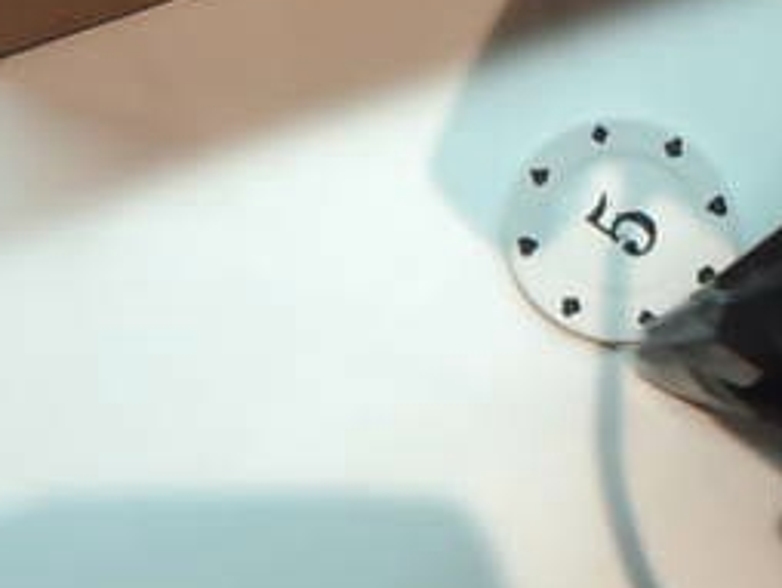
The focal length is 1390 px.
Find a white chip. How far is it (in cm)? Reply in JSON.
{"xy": [620, 210], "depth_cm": 23.4}
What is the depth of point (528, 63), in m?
0.238
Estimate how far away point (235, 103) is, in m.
0.235
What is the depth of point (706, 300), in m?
0.207
